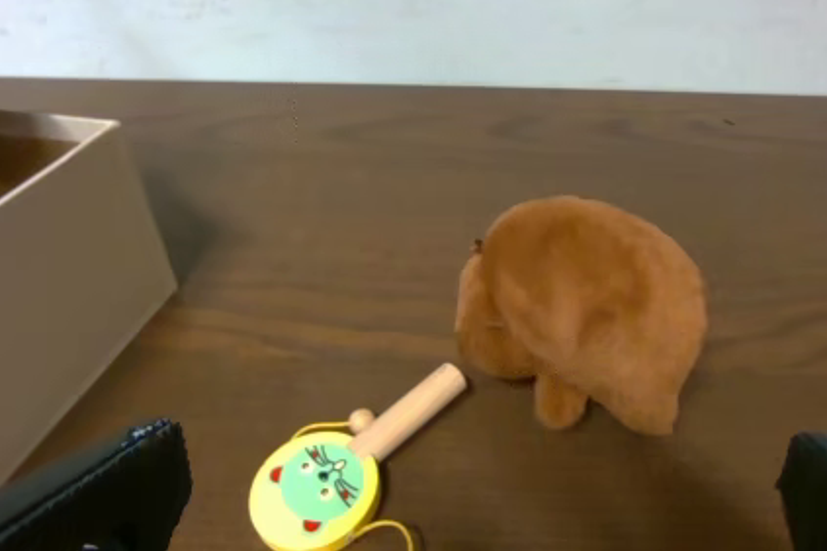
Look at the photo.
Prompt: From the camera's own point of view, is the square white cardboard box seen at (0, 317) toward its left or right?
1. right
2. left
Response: 2. left

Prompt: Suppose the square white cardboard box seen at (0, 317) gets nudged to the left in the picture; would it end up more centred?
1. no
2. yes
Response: 1. no

